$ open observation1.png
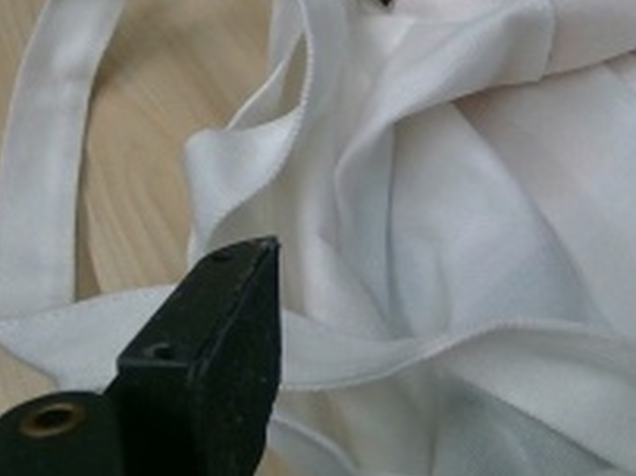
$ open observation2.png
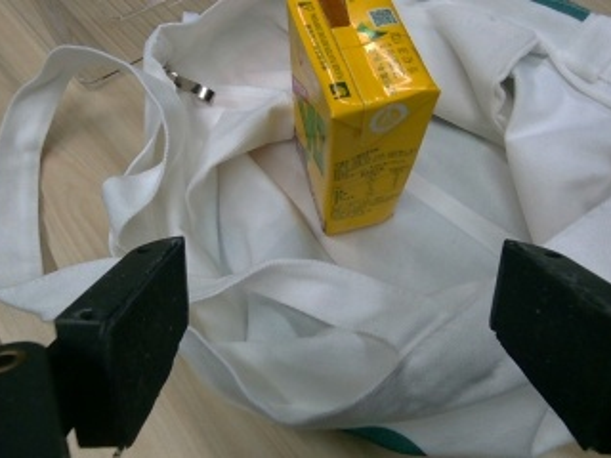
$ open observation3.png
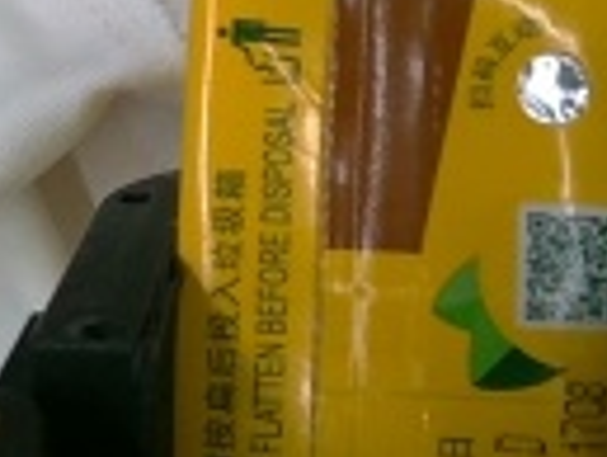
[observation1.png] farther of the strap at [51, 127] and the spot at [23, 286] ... The strap at [51, 127].
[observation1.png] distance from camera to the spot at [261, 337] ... 9.2 centimetres.
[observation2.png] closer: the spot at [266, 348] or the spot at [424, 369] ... The spot at [424, 369].
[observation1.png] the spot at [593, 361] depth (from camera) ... 13.0 centimetres.
